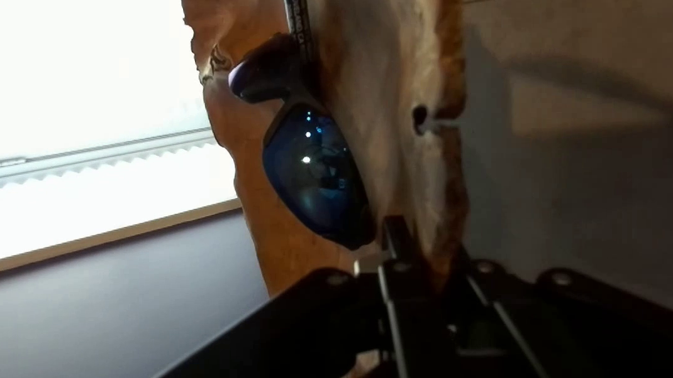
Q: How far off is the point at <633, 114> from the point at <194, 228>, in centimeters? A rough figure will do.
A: 65 cm
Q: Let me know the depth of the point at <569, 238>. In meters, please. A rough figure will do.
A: 0.25 m
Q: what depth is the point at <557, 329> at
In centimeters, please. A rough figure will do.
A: 9 cm
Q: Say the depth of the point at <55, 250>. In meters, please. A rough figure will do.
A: 0.67 m
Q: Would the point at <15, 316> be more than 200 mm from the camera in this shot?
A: yes
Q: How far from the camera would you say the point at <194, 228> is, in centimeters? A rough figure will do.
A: 73 cm
